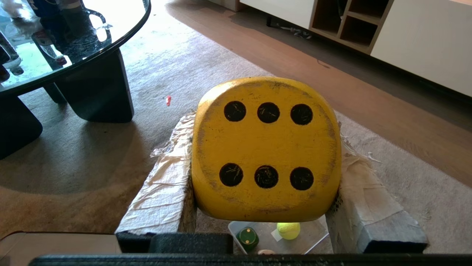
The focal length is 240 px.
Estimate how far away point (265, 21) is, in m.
1.71
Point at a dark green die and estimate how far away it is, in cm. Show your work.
Location: (247, 237)
Edges: (242, 229), (254, 247)
Size in pixels = √((254 − 242)² + (247 − 229)²) = 22 px
Real size ≈ 5.7 cm
Distance from the camera = focal length × real size ÷ size in pixels = 240 × 5.7 ÷ 22 = 62.2 cm
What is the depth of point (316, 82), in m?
1.23
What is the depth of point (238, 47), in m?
1.46
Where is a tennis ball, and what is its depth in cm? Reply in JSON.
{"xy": [288, 231], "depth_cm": 66.6}
